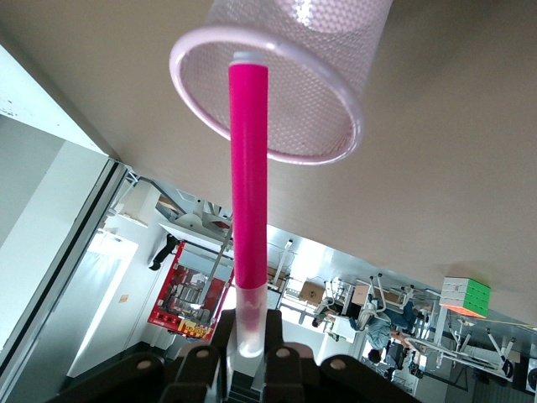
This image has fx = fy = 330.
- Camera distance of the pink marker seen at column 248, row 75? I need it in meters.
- Roughly 0.111 meters from the viewpoint.
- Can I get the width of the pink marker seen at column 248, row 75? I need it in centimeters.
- 1.4 centimeters
